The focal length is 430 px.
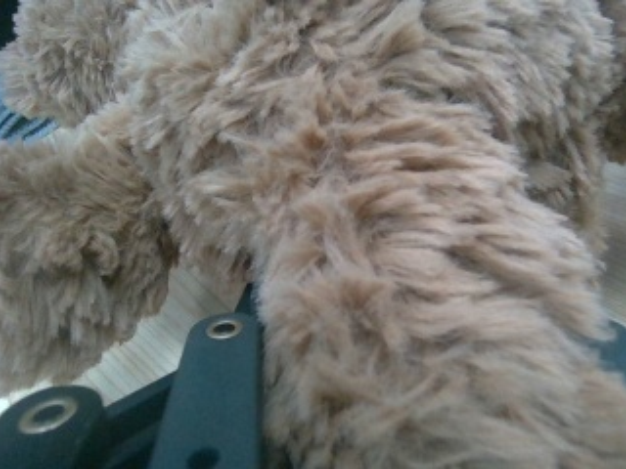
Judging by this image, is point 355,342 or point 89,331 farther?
point 89,331

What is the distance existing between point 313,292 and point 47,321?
2.71 inches

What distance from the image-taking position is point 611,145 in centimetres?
9.7

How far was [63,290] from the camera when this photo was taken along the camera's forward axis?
0.100 m

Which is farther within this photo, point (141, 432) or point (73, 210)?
point (73, 210)

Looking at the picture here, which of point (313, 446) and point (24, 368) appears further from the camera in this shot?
point (24, 368)

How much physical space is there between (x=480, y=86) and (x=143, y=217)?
3.22 inches

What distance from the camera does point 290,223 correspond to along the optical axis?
0.073 metres

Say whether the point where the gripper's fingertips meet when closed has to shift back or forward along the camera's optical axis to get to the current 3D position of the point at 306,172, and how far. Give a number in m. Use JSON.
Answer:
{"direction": "back", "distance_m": 0.037}

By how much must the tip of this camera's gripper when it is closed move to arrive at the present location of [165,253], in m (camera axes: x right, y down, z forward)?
(-0.057, -0.002, 0.004)

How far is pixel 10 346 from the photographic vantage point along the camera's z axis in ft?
0.318

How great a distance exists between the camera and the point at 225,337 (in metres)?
0.075

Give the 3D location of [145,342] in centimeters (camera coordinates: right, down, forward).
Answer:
(-6.6, 4.3, 17.4)

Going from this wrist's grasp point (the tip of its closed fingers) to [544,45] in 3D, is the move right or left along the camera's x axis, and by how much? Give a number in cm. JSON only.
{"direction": "right", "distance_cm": 2.6}

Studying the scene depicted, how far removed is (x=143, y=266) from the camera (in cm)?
10.9

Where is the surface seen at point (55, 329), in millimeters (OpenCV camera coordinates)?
(-58, 21, 101)

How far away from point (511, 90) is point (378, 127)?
0.083 feet

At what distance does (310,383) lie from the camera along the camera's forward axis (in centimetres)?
6.3

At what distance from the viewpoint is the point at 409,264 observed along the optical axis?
6.5 cm

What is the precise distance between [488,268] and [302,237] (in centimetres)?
3.0

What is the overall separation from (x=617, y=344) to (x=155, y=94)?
99 mm

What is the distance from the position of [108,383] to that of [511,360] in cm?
15.5

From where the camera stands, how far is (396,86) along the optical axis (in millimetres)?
75

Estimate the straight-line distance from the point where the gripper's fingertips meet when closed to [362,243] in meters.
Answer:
0.045

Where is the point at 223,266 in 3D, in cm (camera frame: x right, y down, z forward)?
(-1.9, 0.7, 9.3)
